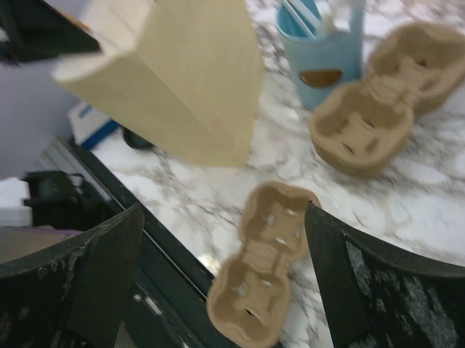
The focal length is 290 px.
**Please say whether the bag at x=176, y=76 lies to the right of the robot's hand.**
No

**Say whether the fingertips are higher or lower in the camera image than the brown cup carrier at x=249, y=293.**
In the camera image, the fingertips appear higher than the brown cup carrier at x=249, y=293.

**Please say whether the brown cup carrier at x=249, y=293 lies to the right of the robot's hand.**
Yes

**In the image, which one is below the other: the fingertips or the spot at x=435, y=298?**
In the image, the spot at x=435, y=298 is below the fingertips.

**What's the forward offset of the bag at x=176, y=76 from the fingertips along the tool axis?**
Still 19.0 cm.

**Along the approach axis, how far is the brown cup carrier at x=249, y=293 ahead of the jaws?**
The brown cup carrier at x=249, y=293: 5.0 cm.

